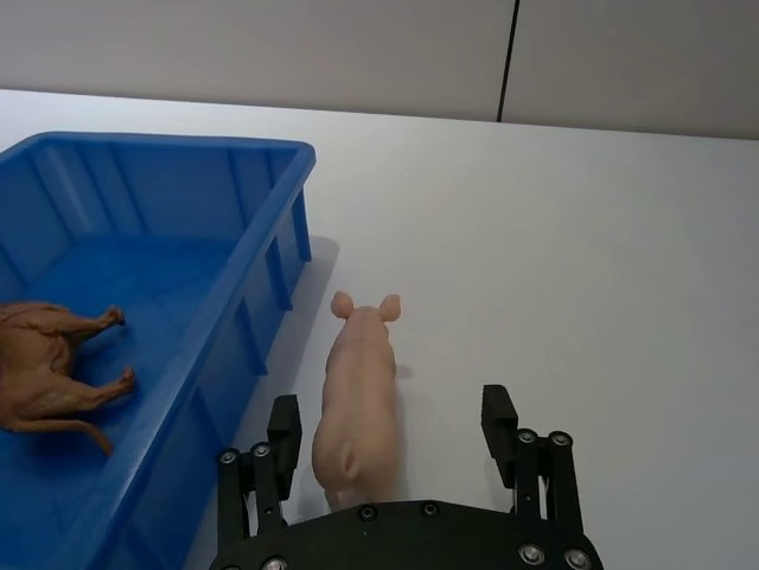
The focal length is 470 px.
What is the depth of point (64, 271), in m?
0.294
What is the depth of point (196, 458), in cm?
16.8
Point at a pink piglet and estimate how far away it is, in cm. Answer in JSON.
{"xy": [356, 403], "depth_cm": 15.9}
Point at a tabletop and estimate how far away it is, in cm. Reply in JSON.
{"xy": [569, 238], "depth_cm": 32.6}
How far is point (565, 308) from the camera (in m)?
0.274
